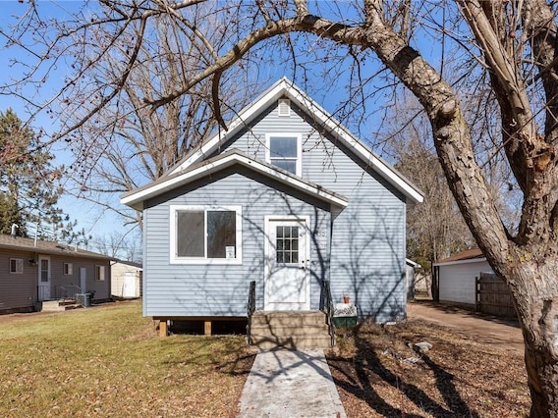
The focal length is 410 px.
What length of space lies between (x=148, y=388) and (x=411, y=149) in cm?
2044

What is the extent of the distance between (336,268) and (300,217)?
2.20 metres

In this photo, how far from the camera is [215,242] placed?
9.73 meters

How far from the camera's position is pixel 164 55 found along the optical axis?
14.6ft

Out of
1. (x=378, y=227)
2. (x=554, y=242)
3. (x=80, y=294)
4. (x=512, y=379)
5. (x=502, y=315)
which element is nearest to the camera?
(x=554, y=242)

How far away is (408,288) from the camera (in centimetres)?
2571

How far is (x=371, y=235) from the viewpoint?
437 inches

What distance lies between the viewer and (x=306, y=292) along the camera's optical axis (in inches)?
382

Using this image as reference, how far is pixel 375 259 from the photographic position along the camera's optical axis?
1103 centimetres

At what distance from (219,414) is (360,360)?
9.58 feet

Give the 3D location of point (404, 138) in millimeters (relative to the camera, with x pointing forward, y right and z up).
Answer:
(21577, 6657, 3732)

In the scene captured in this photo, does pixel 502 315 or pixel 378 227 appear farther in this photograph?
pixel 502 315

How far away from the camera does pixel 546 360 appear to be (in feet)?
8.52

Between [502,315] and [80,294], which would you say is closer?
[502,315]

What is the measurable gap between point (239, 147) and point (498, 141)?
7.97 meters

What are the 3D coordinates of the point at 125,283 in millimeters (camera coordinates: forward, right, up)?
(34035, -12722, -6141)

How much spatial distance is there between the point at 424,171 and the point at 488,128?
70.0 ft

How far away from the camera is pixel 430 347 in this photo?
24.6 feet

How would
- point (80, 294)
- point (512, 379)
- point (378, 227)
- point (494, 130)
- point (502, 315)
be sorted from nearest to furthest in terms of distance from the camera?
point (494, 130) < point (512, 379) < point (378, 227) < point (502, 315) < point (80, 294)

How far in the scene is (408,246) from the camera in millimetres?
32205

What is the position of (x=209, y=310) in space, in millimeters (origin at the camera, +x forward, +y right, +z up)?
(9615, -1624, -2387)

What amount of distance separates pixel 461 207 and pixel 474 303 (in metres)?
18.7

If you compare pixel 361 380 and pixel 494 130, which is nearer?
pixel 494 130
